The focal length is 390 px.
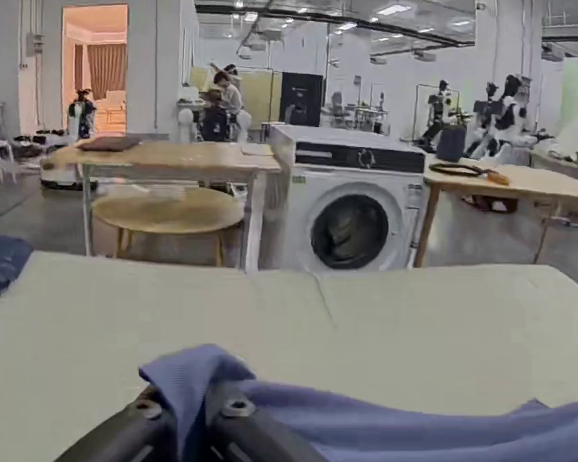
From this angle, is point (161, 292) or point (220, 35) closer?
point (161, 292)

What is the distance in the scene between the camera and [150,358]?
2.052 feet

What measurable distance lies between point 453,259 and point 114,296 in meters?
2.73

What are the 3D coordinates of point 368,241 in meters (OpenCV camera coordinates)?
(0.355, 0.048, 1.727)

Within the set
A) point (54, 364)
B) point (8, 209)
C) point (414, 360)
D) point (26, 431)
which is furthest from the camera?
point (8, 209)

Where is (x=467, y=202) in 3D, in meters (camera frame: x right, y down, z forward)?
(2.245, -0.329, 4.618)

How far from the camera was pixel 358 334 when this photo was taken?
811 millimetres

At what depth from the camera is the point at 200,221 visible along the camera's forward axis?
1719 millimetres

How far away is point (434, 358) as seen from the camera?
2.478ft

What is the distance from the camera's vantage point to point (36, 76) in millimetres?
4970

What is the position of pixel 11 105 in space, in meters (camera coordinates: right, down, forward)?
(-4.040, -1.908, 4.516)

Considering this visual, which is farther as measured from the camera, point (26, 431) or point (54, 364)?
point (54, 364)

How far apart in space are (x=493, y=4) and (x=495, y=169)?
5450 mm

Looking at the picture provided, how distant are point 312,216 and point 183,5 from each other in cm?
559.0

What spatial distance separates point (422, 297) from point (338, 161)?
0.70 metres

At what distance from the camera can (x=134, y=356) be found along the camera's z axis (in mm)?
619

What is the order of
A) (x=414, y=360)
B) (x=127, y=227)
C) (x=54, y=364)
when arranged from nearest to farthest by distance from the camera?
(x=54, y=364) < (x=414, y=360) < (x=127, y=227)

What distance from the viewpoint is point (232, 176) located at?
5.195 feet

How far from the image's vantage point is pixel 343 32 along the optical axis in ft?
24.50

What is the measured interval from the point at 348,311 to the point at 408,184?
88.8 cm

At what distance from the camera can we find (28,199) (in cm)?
291.9

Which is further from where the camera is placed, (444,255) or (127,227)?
(444,255)

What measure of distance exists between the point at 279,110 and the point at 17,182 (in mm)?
5464
